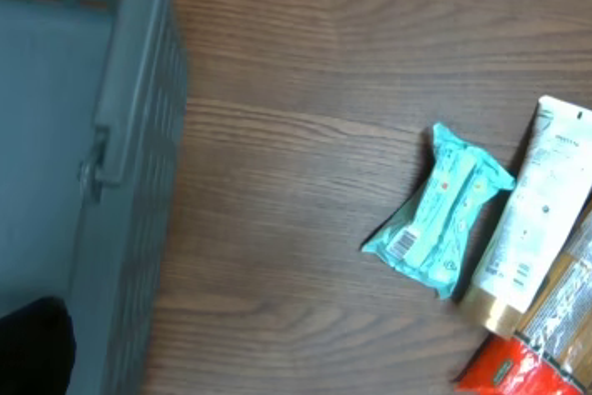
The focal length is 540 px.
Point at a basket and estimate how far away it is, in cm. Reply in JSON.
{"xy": [0, 69], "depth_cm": 43.9}
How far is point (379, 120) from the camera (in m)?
0.480
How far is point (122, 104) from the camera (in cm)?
18.8
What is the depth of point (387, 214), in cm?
47.0
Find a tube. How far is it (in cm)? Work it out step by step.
Location: (574, 137)
Edges: (471, 319), (586, 108)
Span in pixels = sqrt((586 - 471)^2 + (319 - 108)^2) = 240 px
Physical span ≈ 20.8 cm
Depth = focal length * physical span / span in pixels = 540 * 20.8 / 240 = 46.8 cm
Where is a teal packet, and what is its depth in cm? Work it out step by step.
Location: (419, 242)
Edges: (404, 274), (478, 149)
Span in pixels = sqrt((478 - 404)^2 + (274 - 149)^2) = 145 px
Physical span ≈ 11.9 cm
Depth = focal length * physical span / span in pixels = 540 * 11.9 / 145 = 44.3 cm
